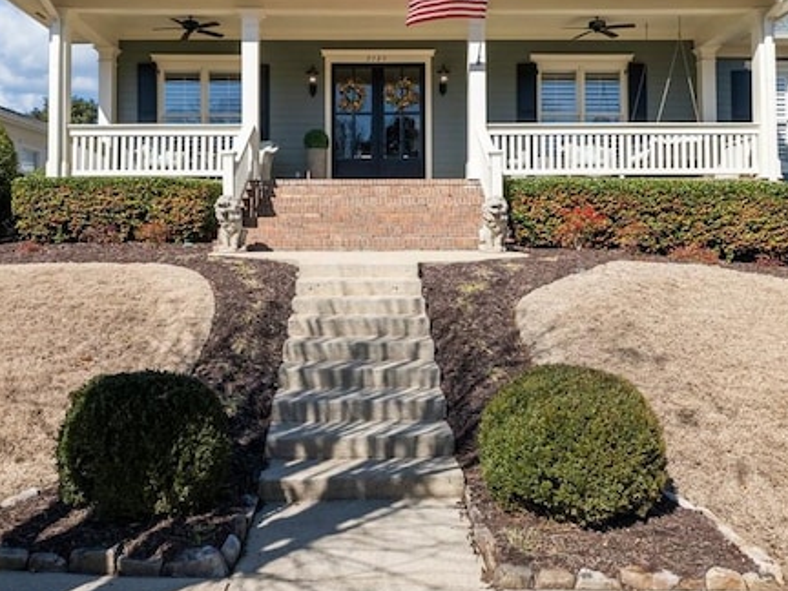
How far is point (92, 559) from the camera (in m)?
3.781
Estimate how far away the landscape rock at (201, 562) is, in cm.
373.2
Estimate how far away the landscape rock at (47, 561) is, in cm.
382.8
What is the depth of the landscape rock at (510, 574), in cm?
361.7
